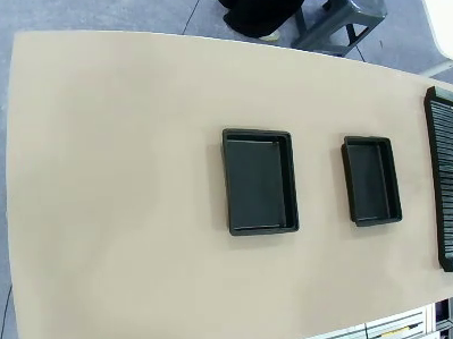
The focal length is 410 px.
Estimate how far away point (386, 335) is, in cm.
102.1
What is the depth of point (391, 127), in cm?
90.0
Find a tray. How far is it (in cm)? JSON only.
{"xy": [257, 155], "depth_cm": 75.2}
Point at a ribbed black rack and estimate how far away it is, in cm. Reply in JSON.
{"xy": [445, 109], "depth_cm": 96.0}
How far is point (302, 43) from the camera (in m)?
1.821
